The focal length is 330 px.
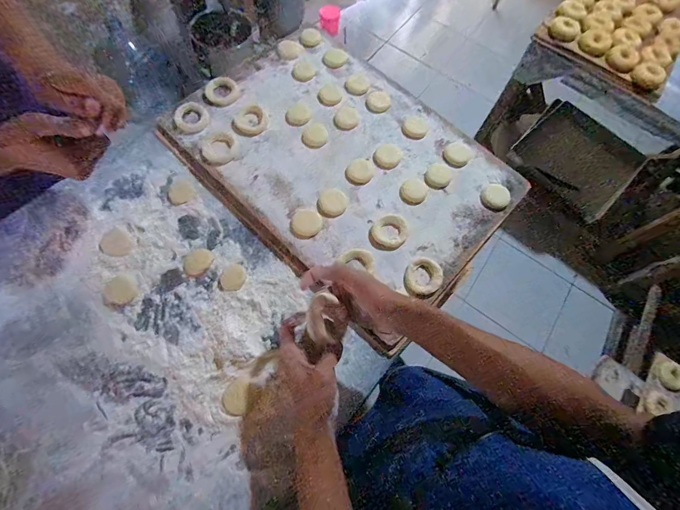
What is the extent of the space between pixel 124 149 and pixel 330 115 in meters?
0.395

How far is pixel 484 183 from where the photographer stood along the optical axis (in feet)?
2.022

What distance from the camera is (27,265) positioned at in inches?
20.82

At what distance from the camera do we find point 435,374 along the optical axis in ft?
1.568

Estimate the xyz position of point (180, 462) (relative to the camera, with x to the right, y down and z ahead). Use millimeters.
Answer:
(-218, 283, 450)

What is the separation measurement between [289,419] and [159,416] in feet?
0.601

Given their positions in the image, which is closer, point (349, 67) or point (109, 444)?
point (109, 444)

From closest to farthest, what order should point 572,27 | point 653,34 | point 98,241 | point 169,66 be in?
point 98,241 → point 572,27 → point 653,34 → point 169,66

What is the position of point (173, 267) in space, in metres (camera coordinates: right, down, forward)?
(-0.276, 0.021, 0.547)

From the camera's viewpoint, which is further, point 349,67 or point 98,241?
point 349,67

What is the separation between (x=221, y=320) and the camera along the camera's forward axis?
0.510 metres

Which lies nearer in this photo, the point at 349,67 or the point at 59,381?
the point at 59,381

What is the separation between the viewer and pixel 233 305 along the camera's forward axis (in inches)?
20.60

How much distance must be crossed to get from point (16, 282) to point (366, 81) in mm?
724

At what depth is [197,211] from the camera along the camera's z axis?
0.589 meters

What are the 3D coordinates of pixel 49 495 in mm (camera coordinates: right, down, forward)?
(-374, 311, 424)

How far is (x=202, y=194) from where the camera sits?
0.602 metres

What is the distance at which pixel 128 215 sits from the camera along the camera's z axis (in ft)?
1.870

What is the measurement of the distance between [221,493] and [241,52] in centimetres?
193.4

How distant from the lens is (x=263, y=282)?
1.794 ft

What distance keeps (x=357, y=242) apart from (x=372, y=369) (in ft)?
0.671

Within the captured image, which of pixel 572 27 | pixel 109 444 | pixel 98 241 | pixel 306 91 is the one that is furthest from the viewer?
pixel 572 27

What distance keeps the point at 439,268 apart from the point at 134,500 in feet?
1.768
